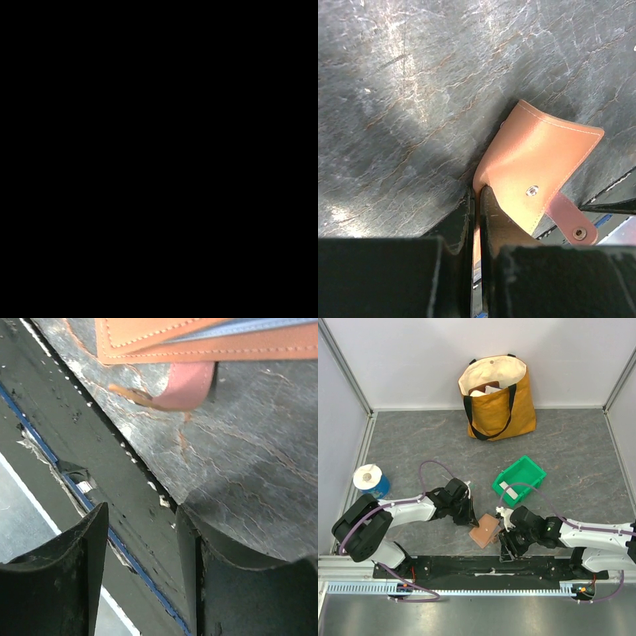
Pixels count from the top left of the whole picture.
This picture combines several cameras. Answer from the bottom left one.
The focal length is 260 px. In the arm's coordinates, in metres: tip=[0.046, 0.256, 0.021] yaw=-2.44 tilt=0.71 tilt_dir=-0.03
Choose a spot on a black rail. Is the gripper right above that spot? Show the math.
Black rail: at (67, 456)
Where the gripper would land: (153, 498)
Offset right in the image ≈ -0.071 m
Offset up in the image ≈ 0.013 m
Image right, in the arm's axes = (cos(yaw), sin(yaw)) = (cos(-2.44), sin(-2.44)) = (-0.764, -0.645)
Image up, in the arm's axes = (-sin(yaw), cos(yaw)) = (0.645, -0.764)
Move = offset right × image right + offset up × image up = -0.071 × (-0.764, -0.645) + 0.013 × (0.645, -0.764) = (0.063, 0.036) m
Goal = tip + move = (0.046, 0.256) + (0.063, 0.036) = (0.109, 0.292) m
Distance to move = √(0.063² + 0.036²) = 0.073 m
Lined up (within 0.02 m)? 0.073 ≥ 0.02, so no
